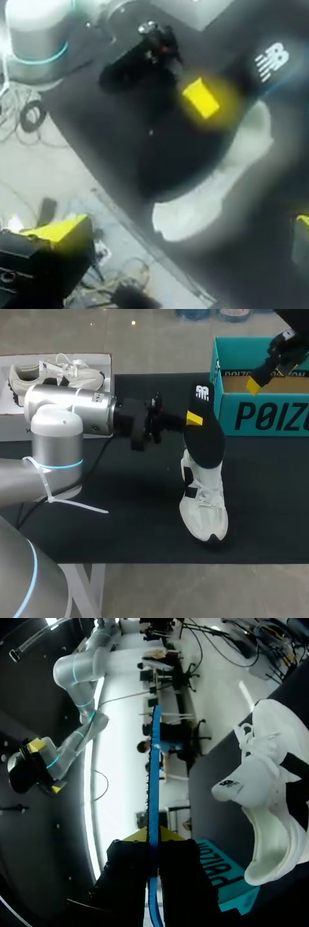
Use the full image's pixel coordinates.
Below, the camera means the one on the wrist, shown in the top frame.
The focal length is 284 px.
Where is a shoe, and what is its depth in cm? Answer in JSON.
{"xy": [213, 187], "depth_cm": 45.1}
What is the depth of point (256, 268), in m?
0.47
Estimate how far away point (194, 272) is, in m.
0.48
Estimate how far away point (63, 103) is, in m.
0.63
